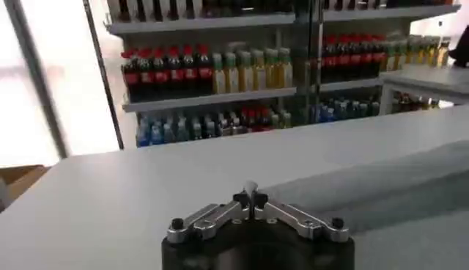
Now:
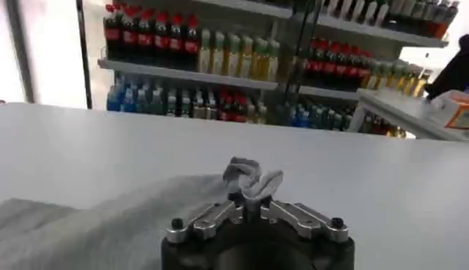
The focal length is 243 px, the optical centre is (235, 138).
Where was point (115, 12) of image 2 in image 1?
[130, 57]
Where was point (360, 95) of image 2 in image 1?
[383, 78]
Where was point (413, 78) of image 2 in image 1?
[432, 49]
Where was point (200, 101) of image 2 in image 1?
[224, 122]
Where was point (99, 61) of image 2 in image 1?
[123, 105]
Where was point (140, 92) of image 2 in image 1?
[165, 126]
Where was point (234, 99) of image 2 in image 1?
[257, 112]
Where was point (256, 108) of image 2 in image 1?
[280, 117]
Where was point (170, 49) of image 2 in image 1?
[186, 79]
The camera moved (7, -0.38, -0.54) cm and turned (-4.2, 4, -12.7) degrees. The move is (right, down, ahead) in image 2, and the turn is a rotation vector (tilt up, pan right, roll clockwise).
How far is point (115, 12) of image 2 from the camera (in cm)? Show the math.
Same point in image 1: (130, 57)
Lens distortion: small
Without the rotation = (130, 57) rotated by (4.2, -4, 12.7) degrees = (130, 9)
Shift in x = 130 - 115 = 15 px
Pixels from centre = 130 - 235 = -105 px
Depth = (focal length * move right - pixels from centre * move ahead) / shift = (243 * 7 - (-105) * (-0.54)) / 15 = (1701 - 56.7) / 15 = 1644.3 / 15 = 109.6 cm
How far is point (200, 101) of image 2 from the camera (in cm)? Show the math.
Same point in image 1: (224, 122)
Lens distortion: small
Without the rotation = (224, 122) rotated by (4.2, -4, 12.7) degrees = (213, 100)
Shift in x = 213 - 200 = 13 px
Pixels from centre = 213 - 235 = -22 px
Depth = (focal length * move right - pixels from centre * move ahead) / shift = (243 * 7 - (-22) * (-0.54)) / 13 = (1701 - 11.88) / 13 = 1689.12 / 13 = 129.9 cm
